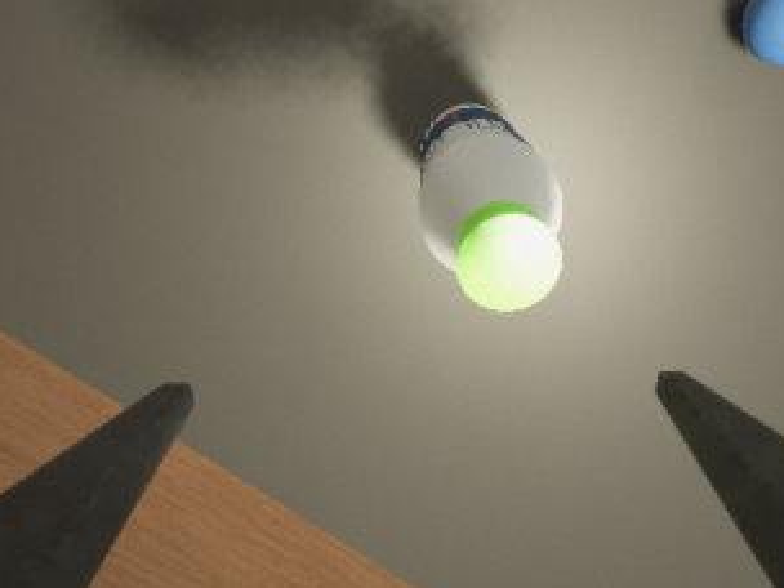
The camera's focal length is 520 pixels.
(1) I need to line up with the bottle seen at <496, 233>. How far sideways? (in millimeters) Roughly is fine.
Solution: Right 19 mm
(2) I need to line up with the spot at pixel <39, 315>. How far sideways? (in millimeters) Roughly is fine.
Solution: Left 239 mm
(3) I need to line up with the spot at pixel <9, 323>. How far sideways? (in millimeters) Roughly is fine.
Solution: Left 259 mm
